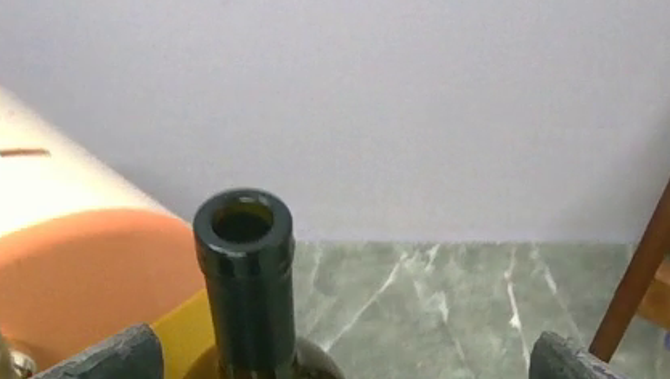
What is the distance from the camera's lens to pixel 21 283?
0.260 meters

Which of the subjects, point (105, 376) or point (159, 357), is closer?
point (105, 376)

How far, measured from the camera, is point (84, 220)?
275 millimetres

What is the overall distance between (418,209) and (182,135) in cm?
20.4

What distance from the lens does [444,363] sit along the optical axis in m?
0.513

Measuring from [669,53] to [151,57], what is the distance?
1.235 feet

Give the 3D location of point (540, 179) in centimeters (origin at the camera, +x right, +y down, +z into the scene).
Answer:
(17.3, -0.8, 57.9)

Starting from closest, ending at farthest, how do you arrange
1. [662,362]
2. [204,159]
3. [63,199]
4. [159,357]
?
1. [159,357]
2. [63,199]
3. [662,362]
4. [204,159]

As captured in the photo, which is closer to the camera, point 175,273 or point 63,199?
point 63,199

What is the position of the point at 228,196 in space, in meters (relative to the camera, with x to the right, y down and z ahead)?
(-0.032, 0.003, 0.212)

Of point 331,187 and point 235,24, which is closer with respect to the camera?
point 235,24

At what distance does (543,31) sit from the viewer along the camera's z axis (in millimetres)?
500

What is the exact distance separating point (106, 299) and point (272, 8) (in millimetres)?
266

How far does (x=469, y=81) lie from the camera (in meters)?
0.524

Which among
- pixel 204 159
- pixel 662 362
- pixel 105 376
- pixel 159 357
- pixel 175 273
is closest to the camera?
pixel 105 376

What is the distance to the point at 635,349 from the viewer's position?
0.509 metres

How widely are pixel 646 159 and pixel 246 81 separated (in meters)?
0.331

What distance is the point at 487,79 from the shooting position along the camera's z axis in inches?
20.62

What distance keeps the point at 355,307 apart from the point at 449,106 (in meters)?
0.174

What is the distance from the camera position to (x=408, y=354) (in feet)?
1.704

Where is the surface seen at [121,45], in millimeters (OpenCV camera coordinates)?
(-150, -100, 509)

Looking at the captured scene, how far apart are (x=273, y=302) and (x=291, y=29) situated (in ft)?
1.048

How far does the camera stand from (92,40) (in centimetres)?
50.7
